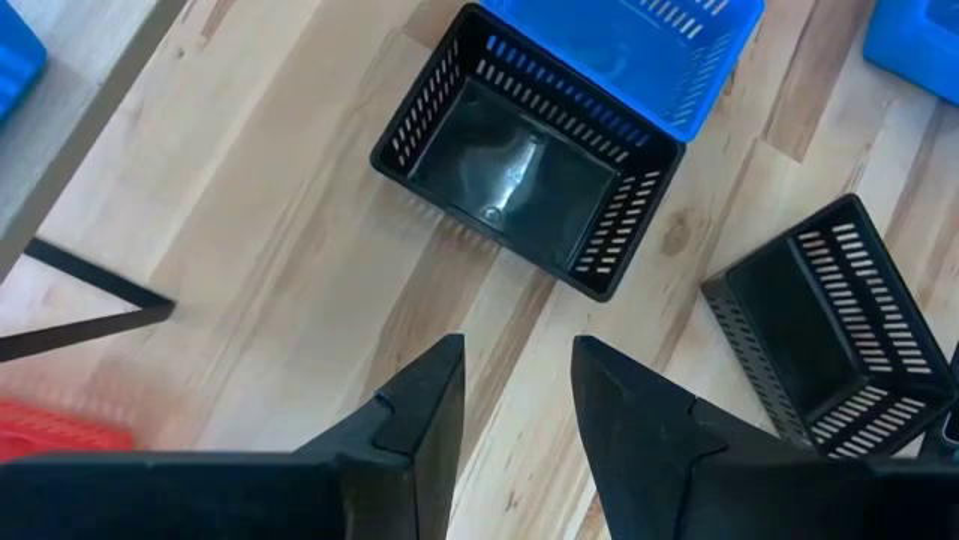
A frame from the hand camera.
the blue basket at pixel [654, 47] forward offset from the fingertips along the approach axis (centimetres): 29.1
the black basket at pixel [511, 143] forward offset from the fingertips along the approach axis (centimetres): 24.5
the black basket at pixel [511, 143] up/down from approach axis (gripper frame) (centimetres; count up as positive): +2.6
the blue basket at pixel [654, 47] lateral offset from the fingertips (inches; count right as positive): +4.5
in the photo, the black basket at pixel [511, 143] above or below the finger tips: above
